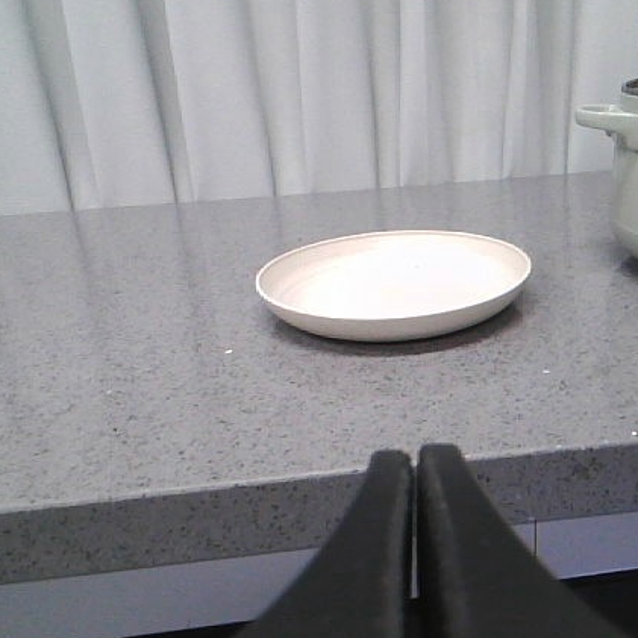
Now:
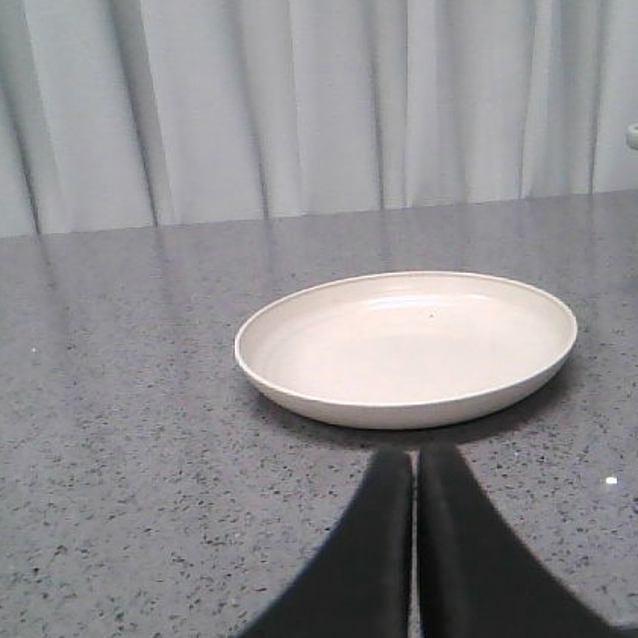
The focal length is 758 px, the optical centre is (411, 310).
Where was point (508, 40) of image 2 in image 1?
[490, 37]
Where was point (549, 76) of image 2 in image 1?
[526, 69]
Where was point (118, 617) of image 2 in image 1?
[180, 453]
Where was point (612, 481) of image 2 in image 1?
[547, 371]
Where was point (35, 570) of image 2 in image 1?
[114, 429]
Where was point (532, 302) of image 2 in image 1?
[498, 252]
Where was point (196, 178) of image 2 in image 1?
[213, 160]
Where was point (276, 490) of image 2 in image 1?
[292, 380]
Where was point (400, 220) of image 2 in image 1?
[394, 196]
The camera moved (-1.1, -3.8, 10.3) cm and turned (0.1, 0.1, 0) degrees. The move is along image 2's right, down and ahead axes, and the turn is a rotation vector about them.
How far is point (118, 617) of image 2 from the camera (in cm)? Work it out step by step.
Match in image 1: (180, 453)
Lens distortion: small
Without the rotation = (180, 453) rotated by (-0.1, -0.1, 0) degrees = (178, 454)
Shift in y = 454 - 617 = -163 px
Pixels from centre = 454 - 310 = 144 px
Depth = (focal length × move down - pixels from centre × move ahead) / shift = (758 × (-3.8) - 144 × 10.3) / (-163) = (-2880.4 - 1483.2) / (-163) = -4363.6 / (-163) = 26.8 cm
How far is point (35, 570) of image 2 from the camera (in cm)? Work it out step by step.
Match in image 1: (114, 429)
Lens distortion: small
Without the rotation = (114, 429) rotated by (-0.1, -0.1, 0) degrees = (112, 430)
Shift in y = 430 - 570 = -140 px
Pixels from centre = 430 - 310 = 120 px
Depth = (focal length × move down - pixels from centre × move ahead) / shift = (758 × (-3.8) - 120 × 10.3) / (-140) = (-2880.4 - 1236) / (-140) = -4116.4 / (-140) = 29.4 cm
